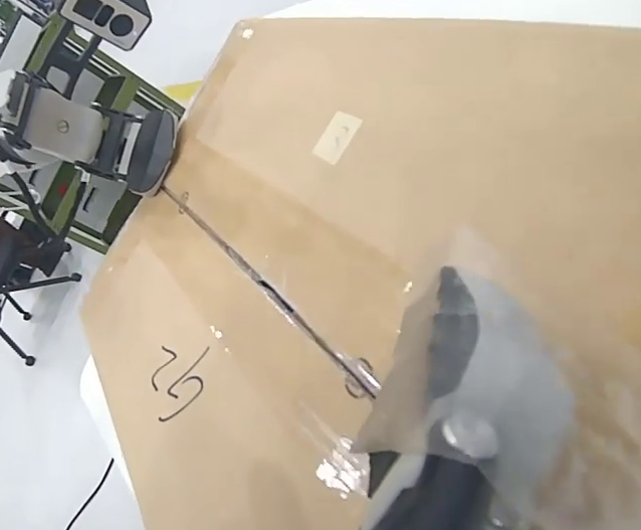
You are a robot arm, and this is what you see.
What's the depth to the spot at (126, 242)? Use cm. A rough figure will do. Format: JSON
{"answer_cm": 32}

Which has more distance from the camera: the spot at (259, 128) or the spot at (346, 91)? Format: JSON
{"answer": "spot at (259, 128)"}

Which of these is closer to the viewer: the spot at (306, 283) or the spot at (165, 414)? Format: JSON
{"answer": "spot at (306, 283)"}

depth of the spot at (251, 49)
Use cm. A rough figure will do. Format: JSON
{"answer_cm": 29}

